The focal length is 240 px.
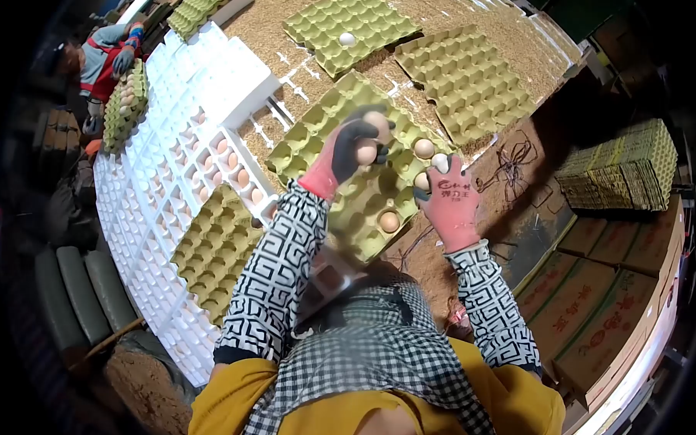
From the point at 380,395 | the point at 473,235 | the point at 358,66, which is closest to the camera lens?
the point at 380,395

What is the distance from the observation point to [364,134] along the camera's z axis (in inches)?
12.13

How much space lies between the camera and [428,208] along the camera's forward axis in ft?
1.173

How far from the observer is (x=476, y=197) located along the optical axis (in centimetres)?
33.0

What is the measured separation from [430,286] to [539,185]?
101.0 centimetres

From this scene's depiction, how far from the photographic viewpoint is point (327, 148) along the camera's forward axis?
0.310m

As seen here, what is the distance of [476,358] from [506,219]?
1.294 meters

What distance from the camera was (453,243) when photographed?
1.059 feet

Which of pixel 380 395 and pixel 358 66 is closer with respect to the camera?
pixel 380 395

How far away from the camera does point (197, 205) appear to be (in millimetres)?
489

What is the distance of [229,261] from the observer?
1.495 ft

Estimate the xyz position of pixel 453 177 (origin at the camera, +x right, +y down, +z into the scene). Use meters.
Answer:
(0.162, -0.062, 0.331)

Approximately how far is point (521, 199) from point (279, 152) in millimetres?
1433

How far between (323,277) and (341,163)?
25.7 centimetres

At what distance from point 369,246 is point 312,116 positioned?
287 millimetres

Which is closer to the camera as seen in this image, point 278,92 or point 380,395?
point 380,395

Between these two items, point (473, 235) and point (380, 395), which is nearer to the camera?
point (380, 395)

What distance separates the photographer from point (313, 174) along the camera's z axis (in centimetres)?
31.9

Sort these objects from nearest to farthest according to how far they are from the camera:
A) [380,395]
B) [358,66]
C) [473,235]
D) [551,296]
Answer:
[380,395], [473,235], [358,66], [551,296]

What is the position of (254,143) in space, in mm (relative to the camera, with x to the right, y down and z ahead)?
(-238, -188, 543)

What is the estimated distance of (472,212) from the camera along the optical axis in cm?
33.0

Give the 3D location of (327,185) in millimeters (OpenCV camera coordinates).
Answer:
(-28, -45, 327)

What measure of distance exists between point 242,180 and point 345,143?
311mm
